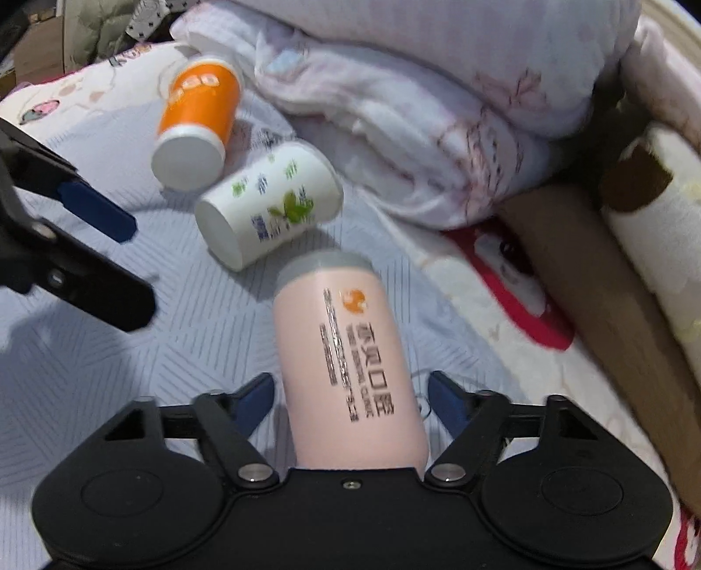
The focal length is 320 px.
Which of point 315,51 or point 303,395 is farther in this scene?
point 315,51

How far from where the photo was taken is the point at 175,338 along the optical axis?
17.2 cm

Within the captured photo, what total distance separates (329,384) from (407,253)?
0.538 feet

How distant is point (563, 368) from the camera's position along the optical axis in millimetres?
280

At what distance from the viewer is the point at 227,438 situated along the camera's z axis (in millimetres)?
68

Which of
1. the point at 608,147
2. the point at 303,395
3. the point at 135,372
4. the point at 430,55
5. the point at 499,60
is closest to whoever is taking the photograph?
the point at 303,395

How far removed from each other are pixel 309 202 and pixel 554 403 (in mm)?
175

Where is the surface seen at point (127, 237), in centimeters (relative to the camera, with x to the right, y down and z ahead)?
(-13.7, -4.1, 16.5)

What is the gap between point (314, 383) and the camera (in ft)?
0.430

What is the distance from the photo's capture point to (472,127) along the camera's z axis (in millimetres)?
238

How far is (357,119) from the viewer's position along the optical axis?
0.888 feet

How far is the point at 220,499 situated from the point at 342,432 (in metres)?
0.073

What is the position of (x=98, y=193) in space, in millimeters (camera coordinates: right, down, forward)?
(-145, -64, 139)

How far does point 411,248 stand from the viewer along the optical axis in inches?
11.34

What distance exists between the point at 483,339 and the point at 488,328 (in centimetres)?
3.5

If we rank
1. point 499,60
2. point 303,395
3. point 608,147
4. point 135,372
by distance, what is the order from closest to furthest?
1. point 303,395
2. point 135,372
3. point 499,60
4. point 608,147

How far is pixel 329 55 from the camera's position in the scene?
27.4 centimetres

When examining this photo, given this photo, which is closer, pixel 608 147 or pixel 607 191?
pixel 607 191

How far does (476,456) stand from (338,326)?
0.287ft

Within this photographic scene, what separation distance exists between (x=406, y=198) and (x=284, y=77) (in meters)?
0.210

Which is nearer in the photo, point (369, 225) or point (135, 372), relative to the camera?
point (135, 372)

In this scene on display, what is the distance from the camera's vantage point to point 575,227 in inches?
10.72

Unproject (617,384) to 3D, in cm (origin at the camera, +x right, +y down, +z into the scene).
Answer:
(32.0, 9.5, 28.4)
